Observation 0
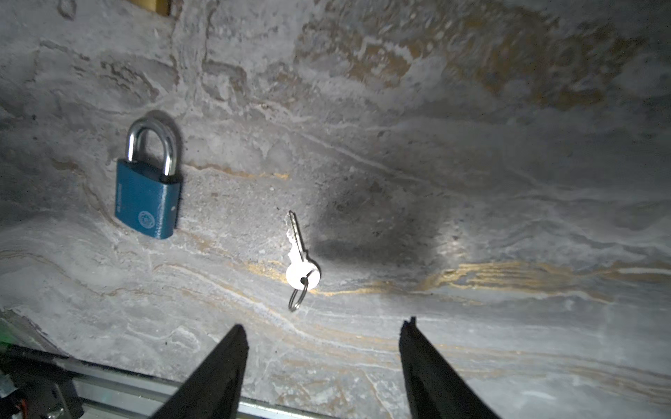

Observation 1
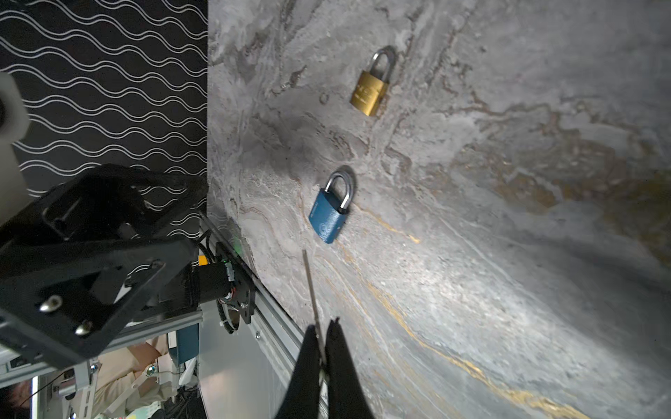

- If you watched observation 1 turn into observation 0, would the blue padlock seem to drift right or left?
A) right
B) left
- B)
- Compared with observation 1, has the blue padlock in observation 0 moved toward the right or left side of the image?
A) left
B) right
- A)
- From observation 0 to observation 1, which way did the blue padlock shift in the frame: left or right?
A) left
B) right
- B)
